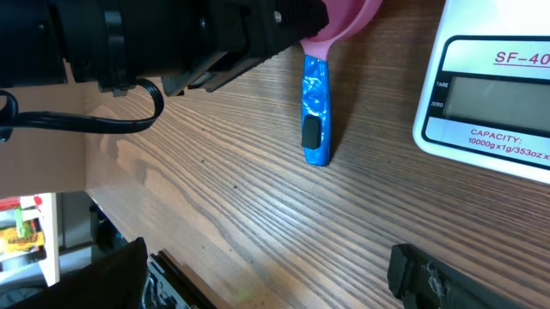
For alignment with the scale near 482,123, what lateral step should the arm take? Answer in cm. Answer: right 10.5 cm
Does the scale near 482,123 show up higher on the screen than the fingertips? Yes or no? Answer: yes
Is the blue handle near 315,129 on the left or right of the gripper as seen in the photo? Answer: right
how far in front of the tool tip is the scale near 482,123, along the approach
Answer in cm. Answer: 6.1 cm
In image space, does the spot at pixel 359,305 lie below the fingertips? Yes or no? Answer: yes
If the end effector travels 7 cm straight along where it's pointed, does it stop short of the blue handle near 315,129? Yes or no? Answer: yes
